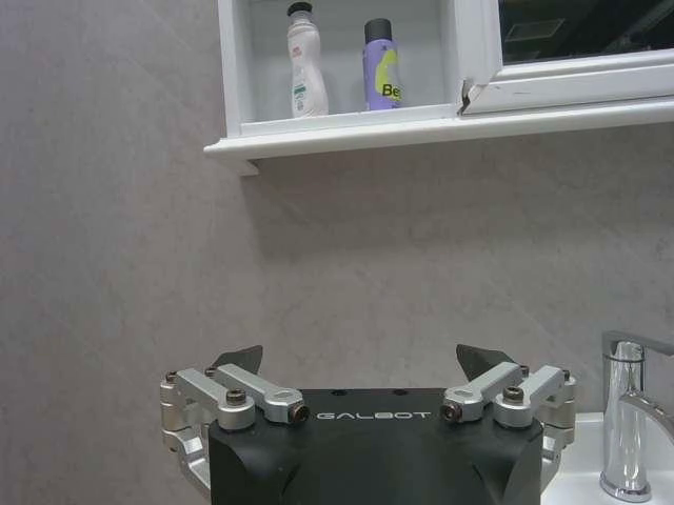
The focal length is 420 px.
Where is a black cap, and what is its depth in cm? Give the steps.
Pixel: (377, 28)
Edges: (366, 31), (391, 29)
Size in pixels = √((391 - 366)² + (31 - 29)²) = 25 px
Real size ≈ 3.0 cm
Depth = focal length × real size / size in pixels = 420 × 3.0 / 25 = 50.4 cm
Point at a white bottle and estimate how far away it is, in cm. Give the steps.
Pixel: (310, 97)
Edges: (291, 60), (319, 58)
Size in pixels = √((319 - 291)² + (60 - 58)²) = 28 px
Real size ≈ 3.4 cm
Depth = focal length × real size / size in pixels = 420 × 3.4 / 28 = 51.0 cm
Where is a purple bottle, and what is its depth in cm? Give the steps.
Pixel: (380, 55)
Edges: (363, 65), (397, 63)
Size in pixels = √((397 - 363)² + (65 - 63)²) = 34 px
Real size ≈ 4.0 cm
Depth = focal length × real size / size in pixels = 420 × 4.0 / 34 = 49.4 cm
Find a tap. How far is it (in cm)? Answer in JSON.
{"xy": [628, 405], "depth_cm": 45.9}
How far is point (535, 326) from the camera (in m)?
0.56
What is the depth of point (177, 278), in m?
0.60
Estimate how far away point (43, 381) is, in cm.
61.4
